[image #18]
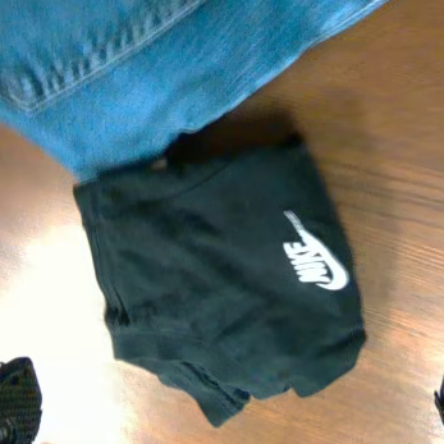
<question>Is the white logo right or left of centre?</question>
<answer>right</answer>
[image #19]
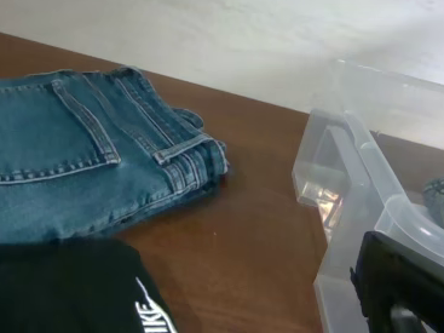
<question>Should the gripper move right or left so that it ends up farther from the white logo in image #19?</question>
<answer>right</answer>
